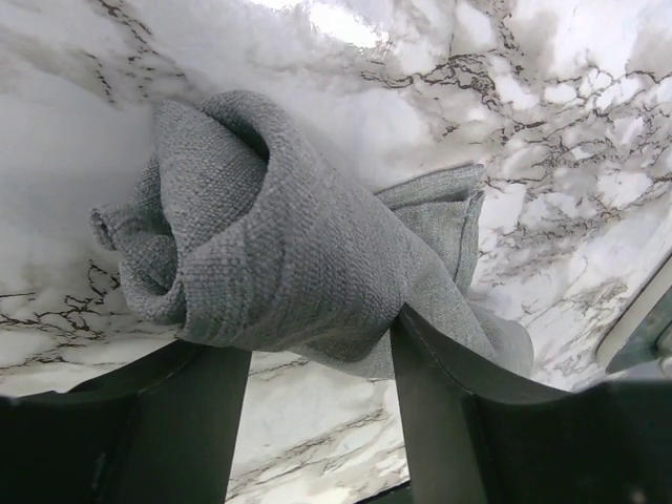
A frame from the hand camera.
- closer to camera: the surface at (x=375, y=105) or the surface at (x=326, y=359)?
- Closer: the surface at (x=375, y=105)
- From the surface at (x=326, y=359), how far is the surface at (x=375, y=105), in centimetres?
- Roughly 9.2cm in a straight line.
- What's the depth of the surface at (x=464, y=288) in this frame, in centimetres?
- Looks like 21.2cm.
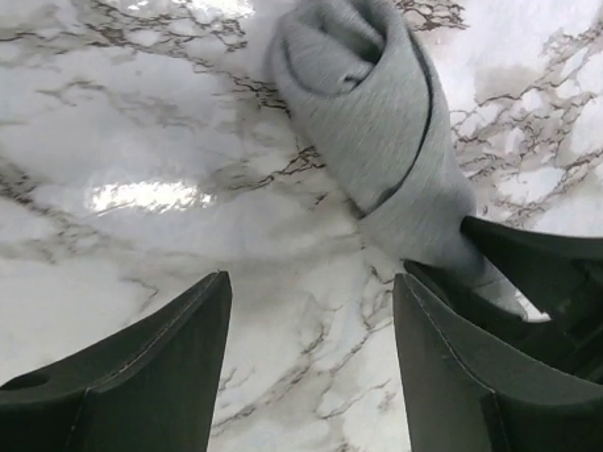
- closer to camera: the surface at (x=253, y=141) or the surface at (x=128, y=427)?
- Closer: the surface at (x=128, y=427)
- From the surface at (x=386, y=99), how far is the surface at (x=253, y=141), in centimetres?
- Roughly 5.6cm in a straight line.
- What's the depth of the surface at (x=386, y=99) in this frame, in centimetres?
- Looks like 19.9cm.
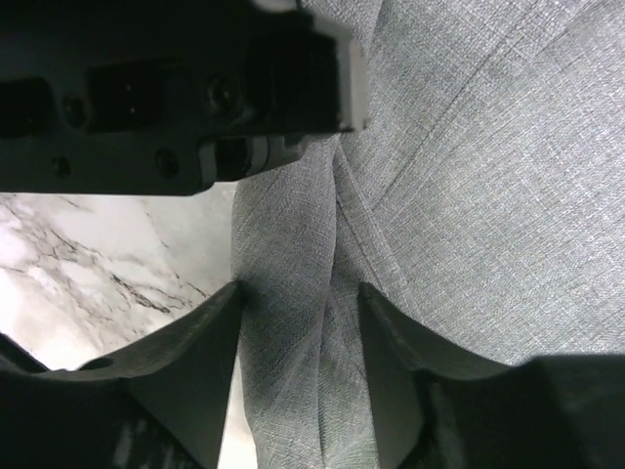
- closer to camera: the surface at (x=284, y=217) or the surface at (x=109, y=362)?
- Closer: the surface at (x=109, y=362)
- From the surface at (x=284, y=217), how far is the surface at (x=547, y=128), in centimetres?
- Roughly 10.5cm in a straight line.
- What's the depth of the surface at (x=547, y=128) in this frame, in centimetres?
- Looks like 14.3cm.
